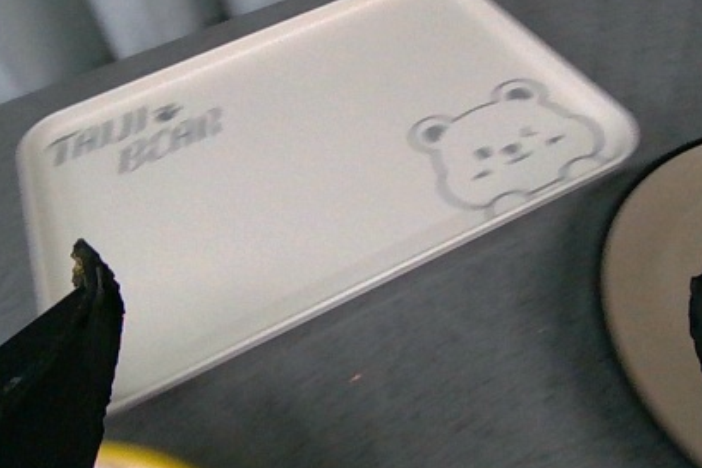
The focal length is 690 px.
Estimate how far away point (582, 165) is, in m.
0.437
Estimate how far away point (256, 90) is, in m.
0.558
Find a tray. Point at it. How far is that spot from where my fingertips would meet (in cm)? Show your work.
Where the fingertips would meet: at (397, 298), depth ≈ 10.2 cm
Tray: at (263, 179), depth ≈ 47.4 cm
Ahead = object depth - fingertip depth = 47.4 - 10.2 = 37.2 cm
Right of the fingertips ≈ -6.0 cm
Down from the fingertips ≈ -0.4 cm
Total distance = √(ahead² + right² + down²) = √(37.2² + (-6.0)² + (-0.4)²) = 37.7 cm
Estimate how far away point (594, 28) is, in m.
0.540
